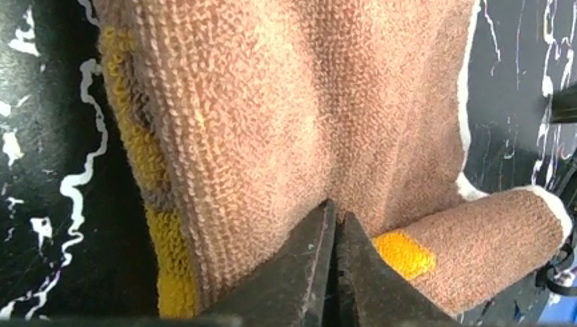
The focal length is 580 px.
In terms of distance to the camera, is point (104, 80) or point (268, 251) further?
point (268, 251)

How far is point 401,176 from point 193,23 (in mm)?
91

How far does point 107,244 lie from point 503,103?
21.3cm

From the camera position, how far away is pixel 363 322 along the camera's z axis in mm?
79

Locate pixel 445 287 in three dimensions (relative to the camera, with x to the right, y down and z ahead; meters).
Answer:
(0.041, 0.033, 0.149)

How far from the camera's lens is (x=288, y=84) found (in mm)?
110

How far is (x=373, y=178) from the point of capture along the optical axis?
14.6cm

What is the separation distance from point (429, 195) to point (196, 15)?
0.377 ft

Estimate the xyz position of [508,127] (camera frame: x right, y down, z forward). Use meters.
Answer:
(0.110, -0.018, 0.280)

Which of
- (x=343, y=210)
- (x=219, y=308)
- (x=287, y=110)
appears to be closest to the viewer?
(x=219, y=308)

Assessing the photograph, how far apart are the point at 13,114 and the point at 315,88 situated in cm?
5.8

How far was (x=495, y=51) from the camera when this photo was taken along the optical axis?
237mm

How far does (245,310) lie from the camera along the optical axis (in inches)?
3.39

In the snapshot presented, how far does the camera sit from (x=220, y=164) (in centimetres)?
9.5

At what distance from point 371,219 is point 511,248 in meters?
0.045

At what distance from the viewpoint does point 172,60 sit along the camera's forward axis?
0.084m

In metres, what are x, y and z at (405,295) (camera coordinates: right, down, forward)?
(0.019, 0.021, 0.090)

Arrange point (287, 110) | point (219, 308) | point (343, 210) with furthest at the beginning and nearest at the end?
point (343, 210) → point (287, 110) → point (219, 308)

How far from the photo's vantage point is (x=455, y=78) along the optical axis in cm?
17.2

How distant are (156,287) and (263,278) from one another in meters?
0.027

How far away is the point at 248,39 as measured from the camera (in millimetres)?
95

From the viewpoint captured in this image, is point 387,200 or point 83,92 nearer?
point 83,92

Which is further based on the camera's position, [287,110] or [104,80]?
[287,110]
